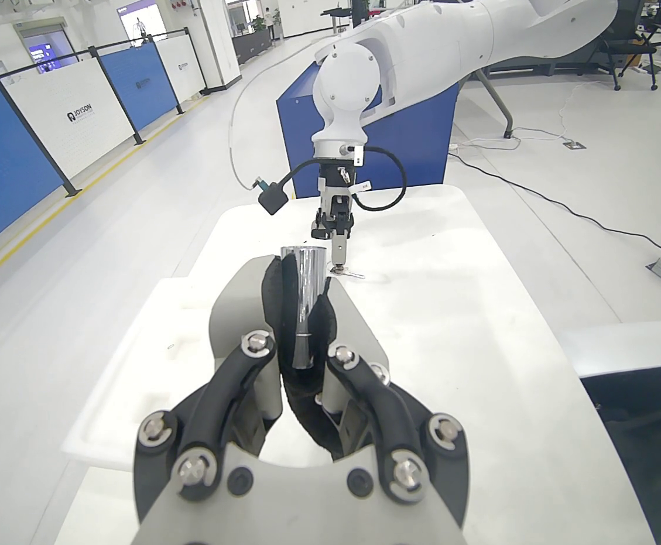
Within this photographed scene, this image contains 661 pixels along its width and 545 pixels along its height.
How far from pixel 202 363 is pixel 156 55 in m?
5.469

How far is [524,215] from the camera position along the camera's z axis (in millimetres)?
1593

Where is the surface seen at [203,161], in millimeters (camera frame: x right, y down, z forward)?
(-1287, -1135, 2753)

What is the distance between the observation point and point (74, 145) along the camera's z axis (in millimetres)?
2665

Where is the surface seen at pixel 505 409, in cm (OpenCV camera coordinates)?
(19.8, 15.4, 31.8)

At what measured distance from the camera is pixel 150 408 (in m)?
0.317

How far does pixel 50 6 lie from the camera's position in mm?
3380

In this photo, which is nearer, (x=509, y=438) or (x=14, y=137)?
(x=509, y=438)

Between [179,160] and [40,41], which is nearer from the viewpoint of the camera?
[179,160]

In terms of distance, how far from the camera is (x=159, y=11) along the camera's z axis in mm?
4058

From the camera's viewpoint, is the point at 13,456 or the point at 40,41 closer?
the point at 13,456

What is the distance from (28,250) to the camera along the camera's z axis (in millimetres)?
1924

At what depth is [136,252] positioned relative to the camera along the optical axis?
1712 millimetres

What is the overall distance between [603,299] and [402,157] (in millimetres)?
1074

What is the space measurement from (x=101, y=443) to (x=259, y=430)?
35.0 cm

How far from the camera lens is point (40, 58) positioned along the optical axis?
3344 millimetres

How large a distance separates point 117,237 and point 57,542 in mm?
2149
